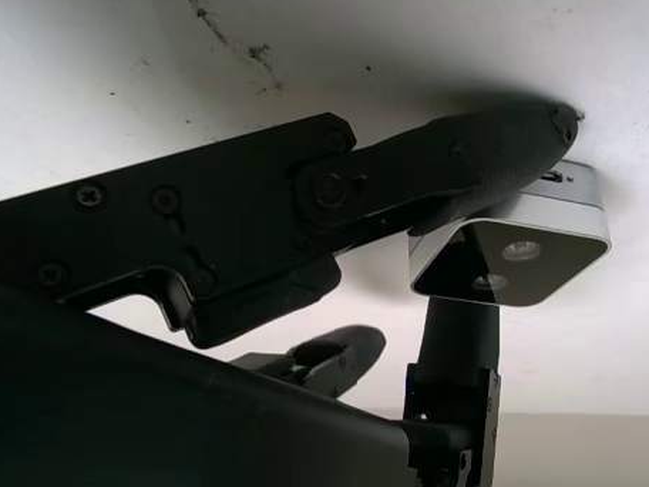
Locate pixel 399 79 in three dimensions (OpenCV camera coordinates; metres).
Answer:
(0.016, -0.035, 0.123)

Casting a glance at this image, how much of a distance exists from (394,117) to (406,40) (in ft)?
0.08

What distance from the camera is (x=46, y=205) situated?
7.5cm

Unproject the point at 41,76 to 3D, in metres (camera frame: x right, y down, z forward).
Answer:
(-0.065, -0.039, 0.138)

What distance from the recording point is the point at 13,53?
0.13 m

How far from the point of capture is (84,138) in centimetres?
16.1

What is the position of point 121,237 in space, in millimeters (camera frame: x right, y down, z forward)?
(-27, -1, 78)

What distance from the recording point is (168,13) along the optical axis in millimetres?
114

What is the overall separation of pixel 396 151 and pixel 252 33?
43mm

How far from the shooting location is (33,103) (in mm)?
149

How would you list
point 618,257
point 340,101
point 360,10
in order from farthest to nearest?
point 618,257, point 340,101, point 360,10

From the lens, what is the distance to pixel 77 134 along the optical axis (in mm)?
160

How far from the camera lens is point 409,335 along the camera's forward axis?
0.34m

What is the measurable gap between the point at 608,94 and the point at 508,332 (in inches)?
8.07

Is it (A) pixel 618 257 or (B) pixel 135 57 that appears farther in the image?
(A) pixel 618 257

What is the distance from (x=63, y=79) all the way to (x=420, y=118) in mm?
84

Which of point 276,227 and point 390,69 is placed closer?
point 276,227

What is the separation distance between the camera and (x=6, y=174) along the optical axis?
18.7 centimetres

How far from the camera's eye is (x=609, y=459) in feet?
2.41

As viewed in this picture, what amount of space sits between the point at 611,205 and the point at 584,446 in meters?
0.68

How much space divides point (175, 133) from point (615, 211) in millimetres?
128

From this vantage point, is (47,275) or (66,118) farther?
(66,118)

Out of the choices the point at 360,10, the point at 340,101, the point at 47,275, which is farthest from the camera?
the point at 340,101
